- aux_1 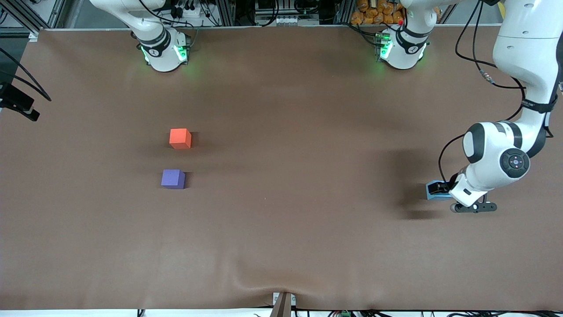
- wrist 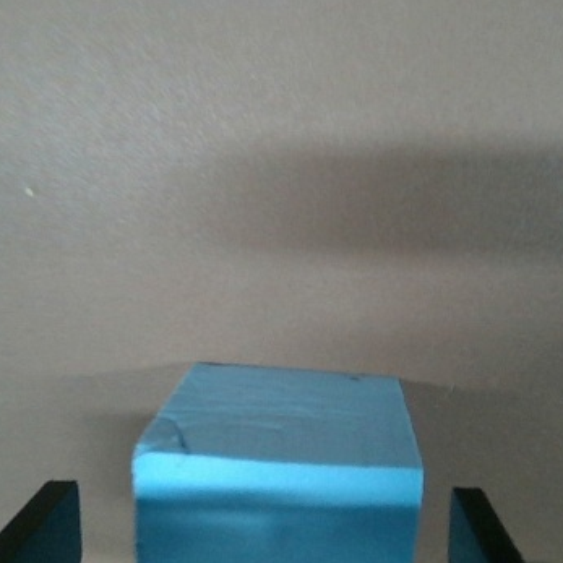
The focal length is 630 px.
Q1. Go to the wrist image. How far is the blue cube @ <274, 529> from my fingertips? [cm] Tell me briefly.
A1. Roughly 4.2 cm.

